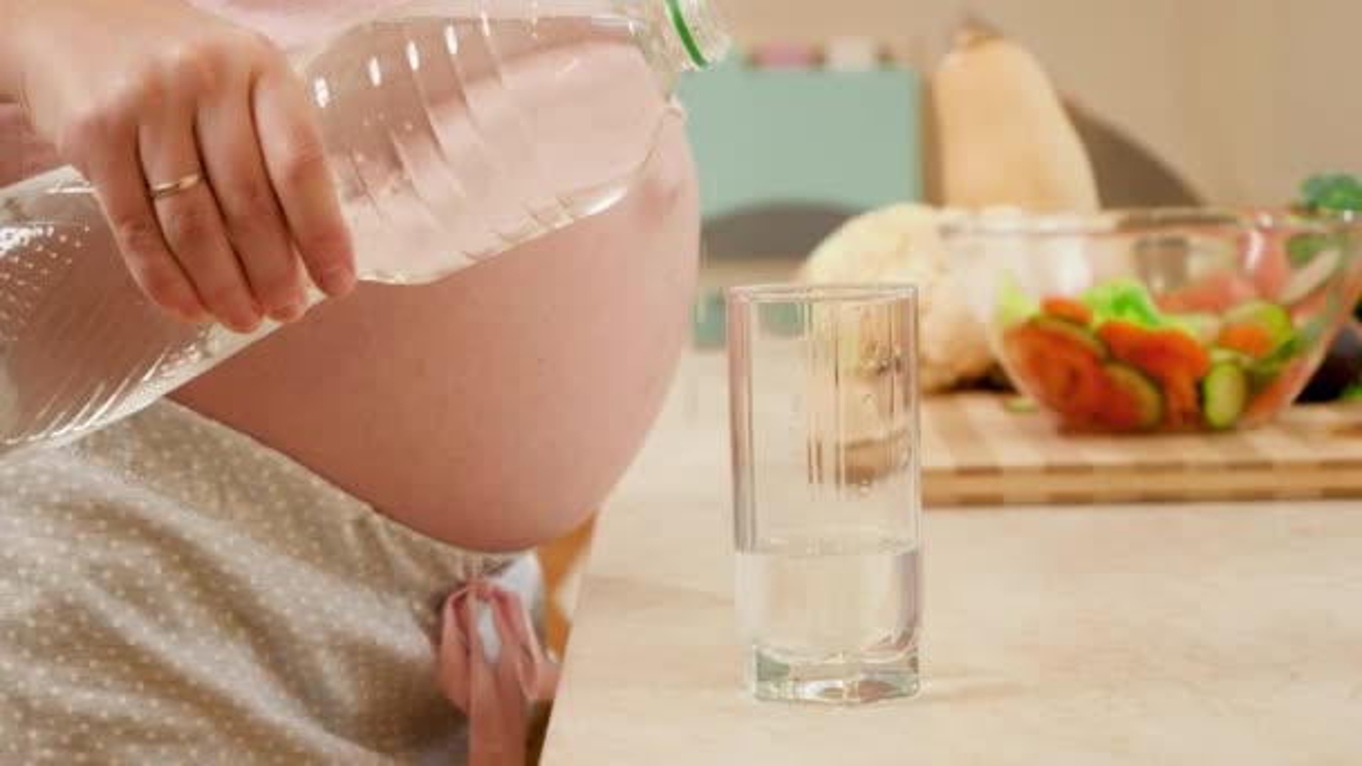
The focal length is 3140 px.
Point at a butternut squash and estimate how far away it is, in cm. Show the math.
Position in the image: (1006, 133)
Edge pixels: (955, 45), (1056, 211)
Size in the image = √((1056 - 955)² + (211 - 45)²) = 194 px
True size ≈ 12.0 cm
Distance = focal length × true size / size in the image = 3140 × 12.0 / 194 = 194.2 cm
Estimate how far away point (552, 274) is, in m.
1.362
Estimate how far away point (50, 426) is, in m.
1.238
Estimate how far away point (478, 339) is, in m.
1.350
